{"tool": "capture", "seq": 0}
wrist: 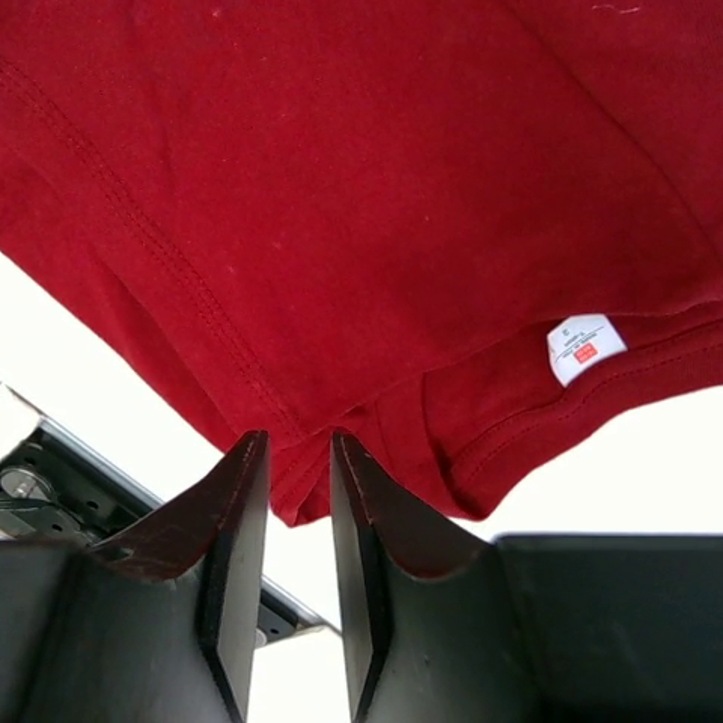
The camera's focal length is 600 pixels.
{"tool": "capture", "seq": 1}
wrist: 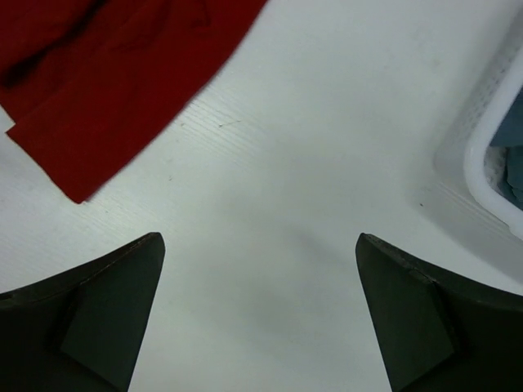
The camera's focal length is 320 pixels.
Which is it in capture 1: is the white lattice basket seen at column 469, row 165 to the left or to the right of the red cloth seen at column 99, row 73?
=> right
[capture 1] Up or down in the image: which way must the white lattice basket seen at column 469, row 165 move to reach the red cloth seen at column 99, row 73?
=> up
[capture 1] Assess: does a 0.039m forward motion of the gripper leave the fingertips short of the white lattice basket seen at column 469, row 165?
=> Yes
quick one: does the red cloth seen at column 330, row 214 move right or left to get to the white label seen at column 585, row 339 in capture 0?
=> right
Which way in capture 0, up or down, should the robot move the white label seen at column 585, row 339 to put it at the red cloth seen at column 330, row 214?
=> up
